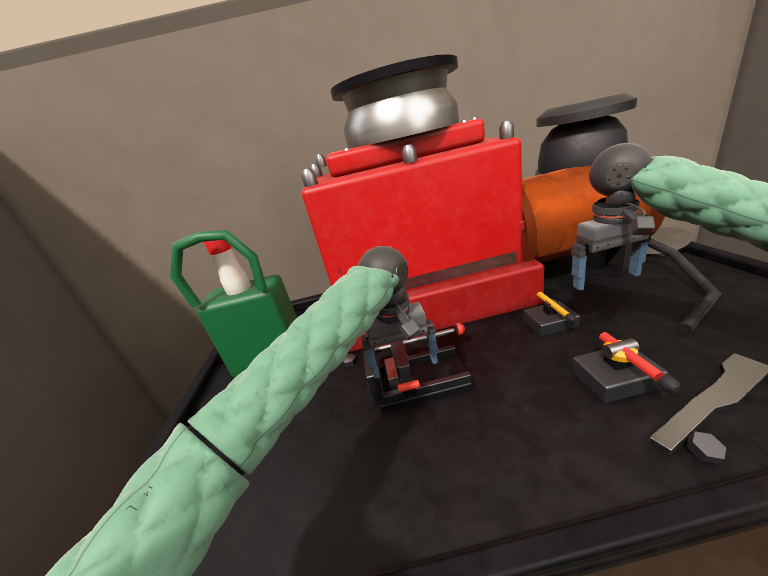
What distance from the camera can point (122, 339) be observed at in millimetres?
1697

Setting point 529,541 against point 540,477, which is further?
point 540,477

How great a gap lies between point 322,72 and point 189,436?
1.456m

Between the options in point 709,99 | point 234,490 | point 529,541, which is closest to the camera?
point 234,490

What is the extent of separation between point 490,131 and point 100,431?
2407 millimetres

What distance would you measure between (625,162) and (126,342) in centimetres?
224.4

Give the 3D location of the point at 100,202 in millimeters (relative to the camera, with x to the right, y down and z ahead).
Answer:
(-1293, -390, 1403)

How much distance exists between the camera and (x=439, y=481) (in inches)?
21.69

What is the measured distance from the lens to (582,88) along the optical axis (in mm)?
1446

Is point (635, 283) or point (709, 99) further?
point (709, 99)

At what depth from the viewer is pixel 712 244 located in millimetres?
1797

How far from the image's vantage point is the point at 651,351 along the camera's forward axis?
707 mm

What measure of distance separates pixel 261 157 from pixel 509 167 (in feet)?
3.641

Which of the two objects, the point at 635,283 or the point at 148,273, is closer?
the point at 635,283

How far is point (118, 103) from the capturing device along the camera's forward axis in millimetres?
1260

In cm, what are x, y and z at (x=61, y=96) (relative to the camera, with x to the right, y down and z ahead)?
(-128.8, -76.5, 122.8)

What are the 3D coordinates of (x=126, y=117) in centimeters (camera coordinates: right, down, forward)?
(-107.4, -71.1, 128.2)

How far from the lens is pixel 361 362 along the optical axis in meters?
0.892

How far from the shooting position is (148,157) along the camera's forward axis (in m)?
1.352

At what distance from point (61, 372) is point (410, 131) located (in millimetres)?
1846

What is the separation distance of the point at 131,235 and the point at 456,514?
1764 mm

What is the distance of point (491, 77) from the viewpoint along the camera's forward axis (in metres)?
1.382

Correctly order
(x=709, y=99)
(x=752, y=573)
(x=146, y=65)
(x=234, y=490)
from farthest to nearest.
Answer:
(x=709, y=99), (x=146, y=65), (x=752, y=573), (x=234, y=490)
